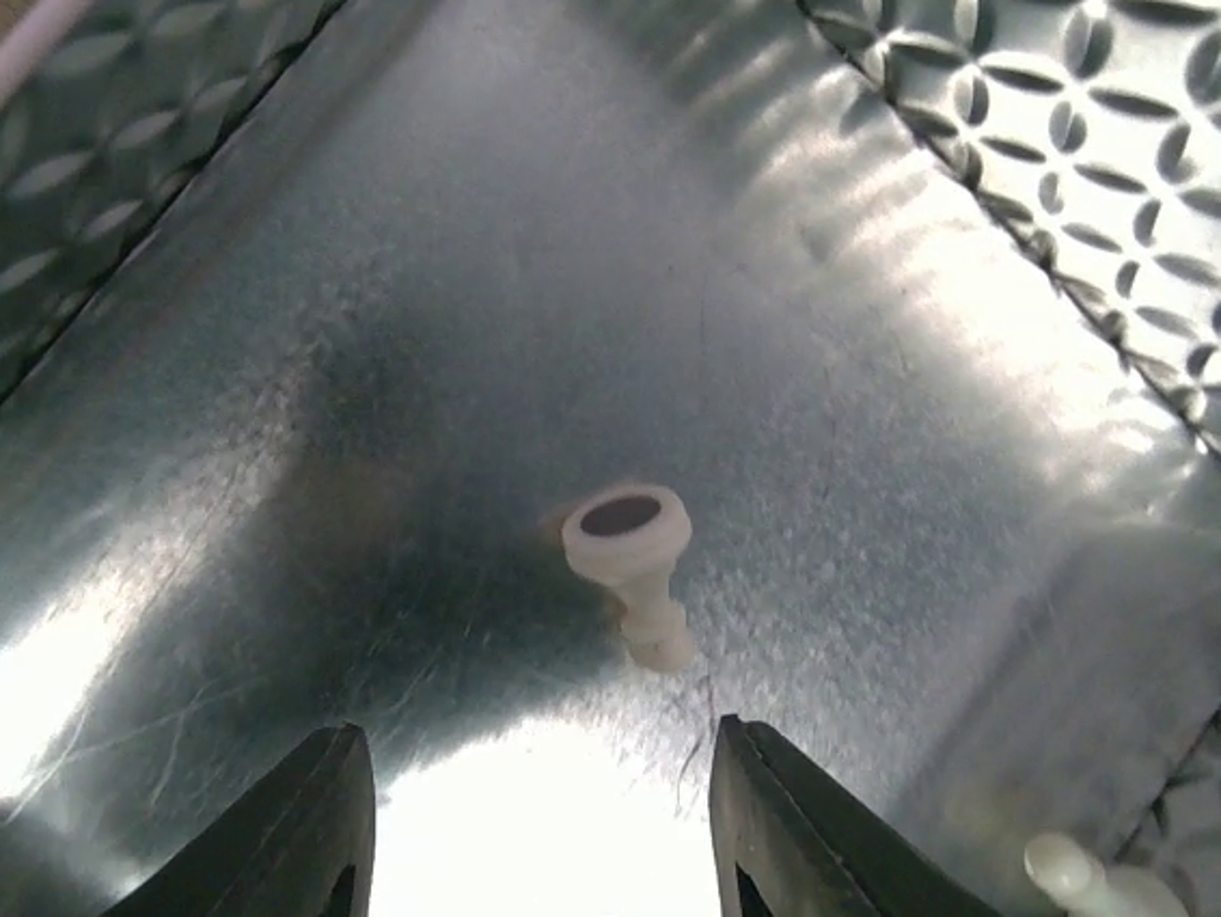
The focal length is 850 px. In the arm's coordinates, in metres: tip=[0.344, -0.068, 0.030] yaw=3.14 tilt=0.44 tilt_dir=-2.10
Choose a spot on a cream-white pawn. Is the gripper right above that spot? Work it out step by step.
Cream-white pawn: pixel (628, 536)
Going straight down, the gripper lands at: (510, 714)
Error right in the image ≈ 0.016 m
Error up in the image ≈ 0.024 m
Image right, in the arm's axes = (cos(yaw), sin(yaw)) = (cos(3.14), sin(3.14)) = (-1.000, 0.002)
Image up, in the arm's axes = (-sin(yaw), cos(yaw)) = (-0.002, -1.000)
Move = error right · image right + error up · image up = 0.016 · (-1.000, 0.002) + 0.024 · (-0.002, -1.000) = (-0.016, -0.024) m
Target = tip + move = (0.344, -0.068) + (-0.016, -0.024) = (0.328, -0.092) m
Length of the move = √((-0.016)² + (-0.024)²) = 0.029 m
Lined up (within 0.02 m)? 0.029 ≥ 0.02, so no
